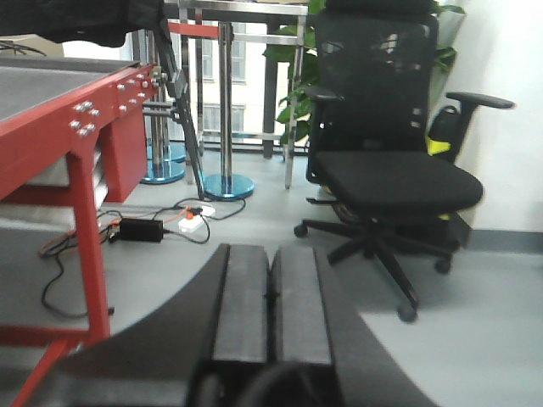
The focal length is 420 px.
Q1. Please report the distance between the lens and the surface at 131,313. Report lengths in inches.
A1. 54.6 inches

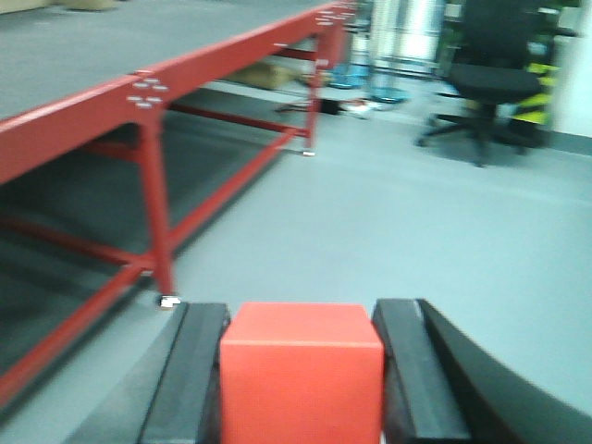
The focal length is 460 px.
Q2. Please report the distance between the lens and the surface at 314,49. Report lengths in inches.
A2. 95.2 inches

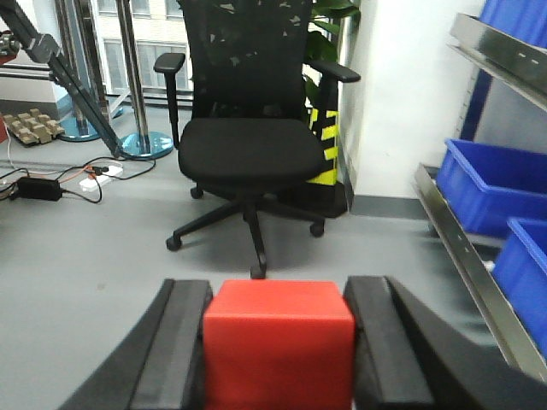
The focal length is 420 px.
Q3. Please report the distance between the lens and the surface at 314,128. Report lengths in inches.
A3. 67.8 inches

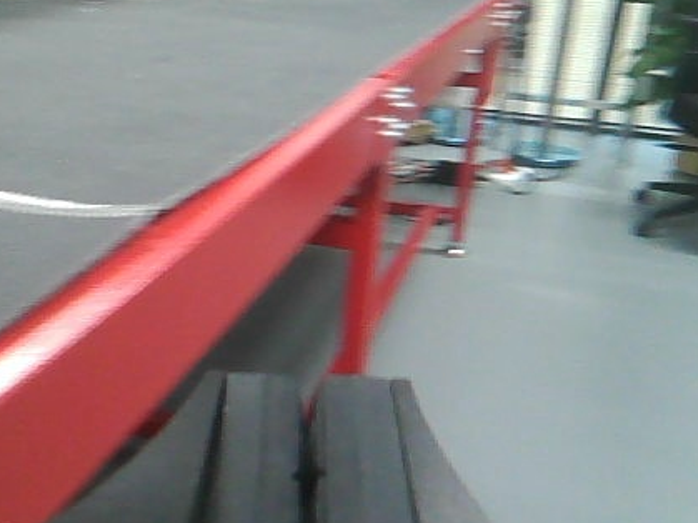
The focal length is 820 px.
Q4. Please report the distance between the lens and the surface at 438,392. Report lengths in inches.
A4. 74.6 inches

